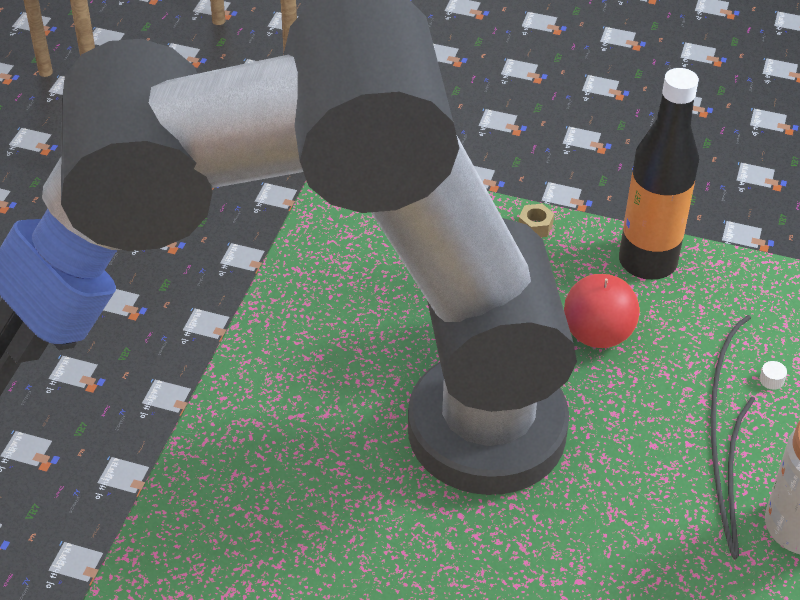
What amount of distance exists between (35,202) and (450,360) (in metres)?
1.77

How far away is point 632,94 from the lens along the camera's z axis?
3.04 meters

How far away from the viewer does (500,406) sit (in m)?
1.26

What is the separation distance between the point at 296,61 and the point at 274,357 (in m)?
0.44

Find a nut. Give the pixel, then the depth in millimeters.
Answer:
(537,215), 1563 millimeters

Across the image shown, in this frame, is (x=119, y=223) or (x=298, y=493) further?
(x=298, y=493)

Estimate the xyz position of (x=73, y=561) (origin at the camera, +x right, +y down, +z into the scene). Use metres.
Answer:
(-0.491, 0.393, 2.277)

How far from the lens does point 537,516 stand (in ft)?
4.32

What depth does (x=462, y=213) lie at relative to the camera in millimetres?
1123

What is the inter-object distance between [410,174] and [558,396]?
38.2 centimetres

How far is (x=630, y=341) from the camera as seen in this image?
1.46m

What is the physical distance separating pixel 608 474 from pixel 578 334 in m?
0.14

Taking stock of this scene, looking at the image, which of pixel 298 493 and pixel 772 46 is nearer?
pixel 298 493

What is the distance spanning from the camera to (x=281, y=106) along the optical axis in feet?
3.46

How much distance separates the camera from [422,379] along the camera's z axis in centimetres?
137.5

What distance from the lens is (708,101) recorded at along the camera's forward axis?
302.8 centimetres

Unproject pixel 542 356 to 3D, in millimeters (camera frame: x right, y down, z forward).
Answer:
(115, 45, 1217)

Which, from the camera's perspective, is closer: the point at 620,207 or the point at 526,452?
the point at 526,452
